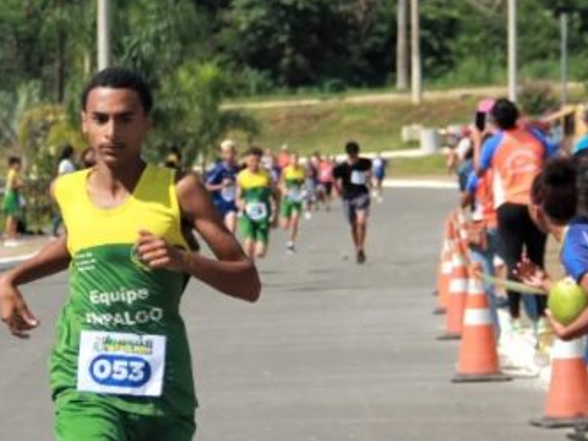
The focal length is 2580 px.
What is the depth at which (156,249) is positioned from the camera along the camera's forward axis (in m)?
7.25

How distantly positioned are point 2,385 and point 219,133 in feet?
174

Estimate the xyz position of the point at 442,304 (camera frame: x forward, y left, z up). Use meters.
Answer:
(23.79, -1.36, -0.77)

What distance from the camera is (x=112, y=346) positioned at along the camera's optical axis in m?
7.47

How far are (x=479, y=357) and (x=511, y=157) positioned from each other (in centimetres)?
239

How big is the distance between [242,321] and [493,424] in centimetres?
872

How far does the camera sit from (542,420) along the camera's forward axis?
14.2 m

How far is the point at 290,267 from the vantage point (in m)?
33.2

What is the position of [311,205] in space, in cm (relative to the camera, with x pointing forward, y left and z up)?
(6564, -45, 38)

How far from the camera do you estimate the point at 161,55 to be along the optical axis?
67670 millimetres

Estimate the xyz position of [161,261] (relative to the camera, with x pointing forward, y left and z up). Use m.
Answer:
(7.26, 0.37, -0.12)

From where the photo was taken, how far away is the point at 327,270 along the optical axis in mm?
32020

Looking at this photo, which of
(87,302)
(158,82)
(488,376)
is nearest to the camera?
(87,302)

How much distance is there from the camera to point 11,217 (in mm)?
43401

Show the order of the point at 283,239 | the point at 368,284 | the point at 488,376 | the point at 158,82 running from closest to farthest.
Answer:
the point at 488,376, the point at 368,284, the point at 283,239, the point at 158,82

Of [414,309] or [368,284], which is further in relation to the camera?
[368,284]

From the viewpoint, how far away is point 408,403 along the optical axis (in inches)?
619

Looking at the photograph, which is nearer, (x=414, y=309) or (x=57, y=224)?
(x=414, y=309)

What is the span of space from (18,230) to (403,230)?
6.82 metres

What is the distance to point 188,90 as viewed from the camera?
67.1 meters

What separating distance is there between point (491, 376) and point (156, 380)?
31.5 ft

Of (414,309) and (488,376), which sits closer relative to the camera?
(488,376)

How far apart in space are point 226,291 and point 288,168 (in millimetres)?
36091
